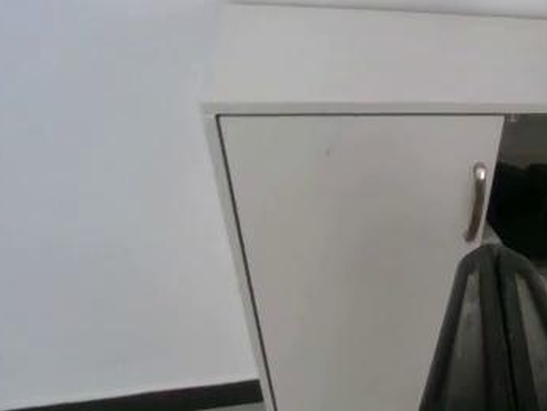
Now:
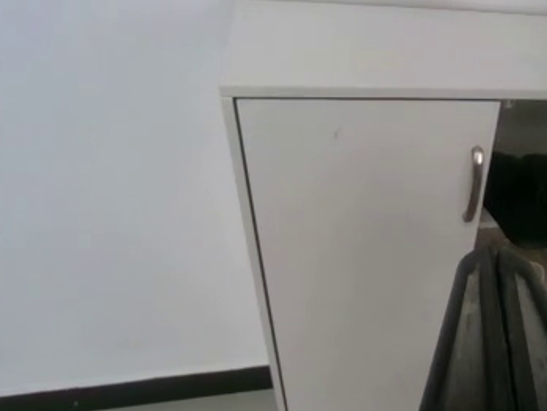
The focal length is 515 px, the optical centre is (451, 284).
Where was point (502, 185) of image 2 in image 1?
[505, 198]
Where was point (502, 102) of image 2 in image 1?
[506, 117]
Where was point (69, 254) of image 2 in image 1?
[56, 268]
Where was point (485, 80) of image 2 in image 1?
[486, 94]
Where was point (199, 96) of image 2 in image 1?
[188, 105]
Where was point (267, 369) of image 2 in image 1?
[257, 382]
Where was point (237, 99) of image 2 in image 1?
[220, 116]
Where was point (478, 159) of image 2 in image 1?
[481, 175]
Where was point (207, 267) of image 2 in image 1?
[199, 280]
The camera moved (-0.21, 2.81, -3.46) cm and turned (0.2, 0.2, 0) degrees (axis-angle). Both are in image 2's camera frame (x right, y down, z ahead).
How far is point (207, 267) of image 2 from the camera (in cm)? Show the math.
In image 1: (199, 280)
Lens distortion: small
With the camera's turn undone = (199, 280) rotated by (-0.2, -0.2, 0) degrees = (197, 282)
Disparity in y = 282 − 267 = 15 px
Pixels from centre = 282 − 284 = -2 px
Depth = (focal length × move down − pixels from centre × move ahead) ÷ disparity = (515 × 2.81 − (-2) × (-3.46)) ÷ 15 = (1447.15 − 6.92) ÷ 15 = 1440.23 ÷ 15 = 96.0 cm
